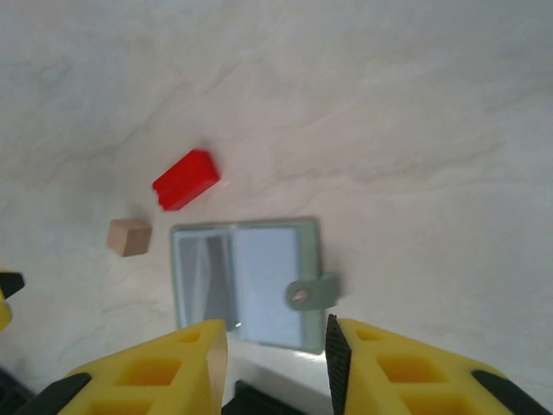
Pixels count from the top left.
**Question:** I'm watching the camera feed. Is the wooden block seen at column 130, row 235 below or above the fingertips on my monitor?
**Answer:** above

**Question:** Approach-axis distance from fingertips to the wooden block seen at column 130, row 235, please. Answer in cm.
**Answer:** 22.2

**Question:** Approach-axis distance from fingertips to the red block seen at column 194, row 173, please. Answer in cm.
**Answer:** 21.4

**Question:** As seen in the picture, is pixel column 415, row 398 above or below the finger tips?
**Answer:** below

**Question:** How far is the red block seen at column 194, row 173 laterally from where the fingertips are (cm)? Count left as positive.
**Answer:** 7.1

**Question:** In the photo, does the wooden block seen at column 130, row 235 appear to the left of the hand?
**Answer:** yes

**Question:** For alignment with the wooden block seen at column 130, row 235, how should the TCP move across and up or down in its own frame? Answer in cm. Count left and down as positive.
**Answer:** (14.4, 10.0)

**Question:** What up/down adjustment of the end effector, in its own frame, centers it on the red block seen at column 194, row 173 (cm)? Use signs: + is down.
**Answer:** 3.2

